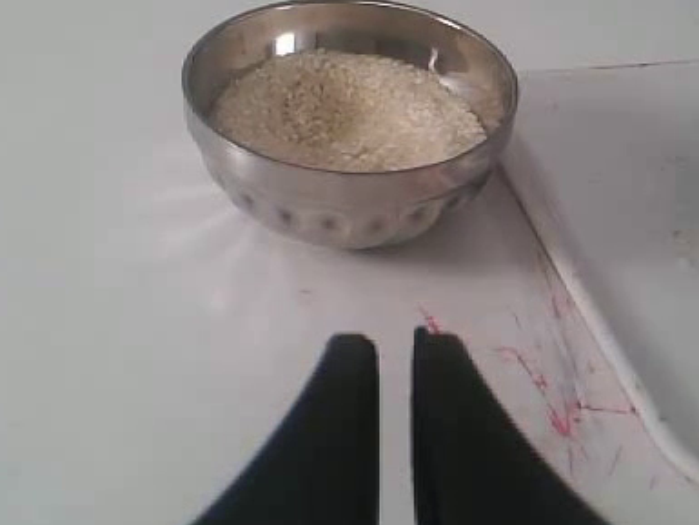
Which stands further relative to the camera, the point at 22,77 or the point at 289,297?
the point at 22,77

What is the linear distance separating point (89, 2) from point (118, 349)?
1.020 ft

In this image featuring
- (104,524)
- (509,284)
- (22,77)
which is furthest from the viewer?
(22,77)

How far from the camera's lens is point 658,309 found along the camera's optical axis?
39.9 cm

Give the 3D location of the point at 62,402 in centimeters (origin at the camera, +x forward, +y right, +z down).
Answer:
(35.7, -10.9, 5.2)

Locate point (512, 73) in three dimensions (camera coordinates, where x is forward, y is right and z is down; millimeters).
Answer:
(407, 76, -88)

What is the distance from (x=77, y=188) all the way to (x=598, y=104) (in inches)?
11.63

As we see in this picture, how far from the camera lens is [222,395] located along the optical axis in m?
0.36

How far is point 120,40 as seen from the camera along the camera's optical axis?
1.828 feet

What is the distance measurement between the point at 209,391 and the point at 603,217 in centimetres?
21.2

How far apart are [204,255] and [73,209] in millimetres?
73

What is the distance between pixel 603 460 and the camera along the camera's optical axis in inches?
13.26

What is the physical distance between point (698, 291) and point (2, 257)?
1.037 feet

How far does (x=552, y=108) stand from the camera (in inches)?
20.11

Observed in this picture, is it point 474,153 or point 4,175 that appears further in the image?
point 4,175

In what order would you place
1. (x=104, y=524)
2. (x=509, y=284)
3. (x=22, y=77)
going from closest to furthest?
(x=104, y=524), (x=509, y=284), (x=22, y=77)

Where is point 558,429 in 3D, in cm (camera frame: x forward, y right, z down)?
(34.9, 8.0, 6.3)

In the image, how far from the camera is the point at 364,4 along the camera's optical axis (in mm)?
453

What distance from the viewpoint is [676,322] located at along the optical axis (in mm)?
394

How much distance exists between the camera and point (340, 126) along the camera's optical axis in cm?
43.4

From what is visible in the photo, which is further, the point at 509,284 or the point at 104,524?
the point at 509,284

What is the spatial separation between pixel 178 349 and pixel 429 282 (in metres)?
0.11

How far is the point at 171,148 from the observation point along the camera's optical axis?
0.48 meters
